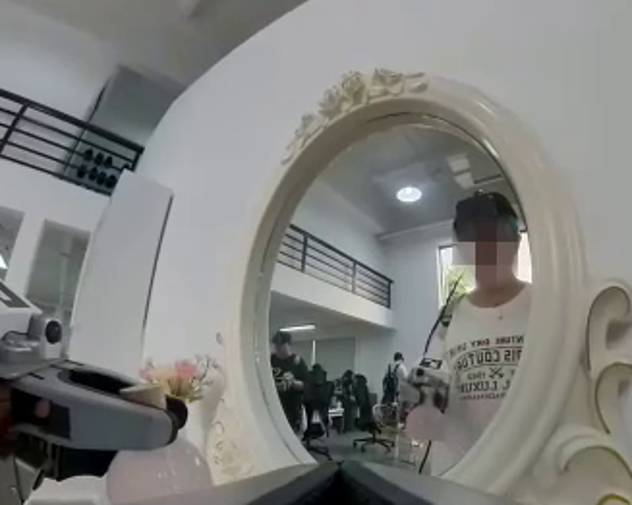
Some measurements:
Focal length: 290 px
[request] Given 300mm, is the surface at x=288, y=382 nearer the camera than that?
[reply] no
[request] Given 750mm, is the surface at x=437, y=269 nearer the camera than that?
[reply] yes
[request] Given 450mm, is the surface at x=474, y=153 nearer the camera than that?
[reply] yes
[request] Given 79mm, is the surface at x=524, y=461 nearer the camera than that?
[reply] no
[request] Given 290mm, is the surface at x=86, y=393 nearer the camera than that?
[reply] yes
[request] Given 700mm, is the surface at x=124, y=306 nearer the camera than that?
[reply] no
